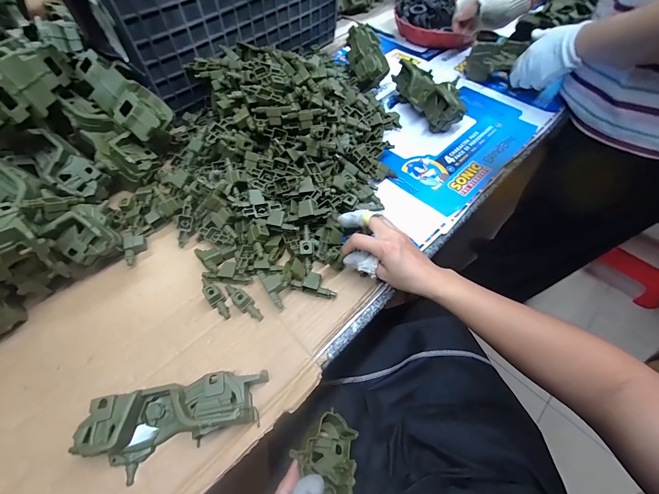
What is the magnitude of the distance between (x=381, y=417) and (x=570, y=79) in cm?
70.0

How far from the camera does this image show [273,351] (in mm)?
350

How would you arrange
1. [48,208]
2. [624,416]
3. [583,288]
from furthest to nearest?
[583,288], [48,208], [624,416]

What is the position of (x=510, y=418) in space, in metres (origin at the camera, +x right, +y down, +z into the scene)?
(0.262, 0.248, 0.420)

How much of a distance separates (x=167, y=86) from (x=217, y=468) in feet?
1.882

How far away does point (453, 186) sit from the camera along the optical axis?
49.3 cm

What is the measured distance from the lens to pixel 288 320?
0.371 m

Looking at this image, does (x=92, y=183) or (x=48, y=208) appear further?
(x=92, y=183)

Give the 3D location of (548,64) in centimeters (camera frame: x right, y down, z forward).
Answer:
(39.4, -33.0, 52.3)

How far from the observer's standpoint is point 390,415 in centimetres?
45.0

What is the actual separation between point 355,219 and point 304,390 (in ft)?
0.692

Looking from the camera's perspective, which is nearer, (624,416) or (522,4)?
(624,416)

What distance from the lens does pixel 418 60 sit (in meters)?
0.719

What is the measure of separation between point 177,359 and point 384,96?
654 mm

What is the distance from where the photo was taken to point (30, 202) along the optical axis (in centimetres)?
34.4

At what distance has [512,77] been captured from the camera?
59.8 centimetres

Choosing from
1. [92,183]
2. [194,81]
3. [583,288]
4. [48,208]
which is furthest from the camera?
[583,288]

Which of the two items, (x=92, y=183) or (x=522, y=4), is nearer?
(x=92, y=183)

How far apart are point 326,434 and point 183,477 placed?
15.5cm

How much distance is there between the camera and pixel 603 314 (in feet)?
4.097

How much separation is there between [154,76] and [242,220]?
0.989ft

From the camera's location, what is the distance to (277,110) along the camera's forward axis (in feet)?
1.409

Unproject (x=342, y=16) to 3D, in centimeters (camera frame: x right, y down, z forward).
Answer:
(3.7, -64.7, 81.3)
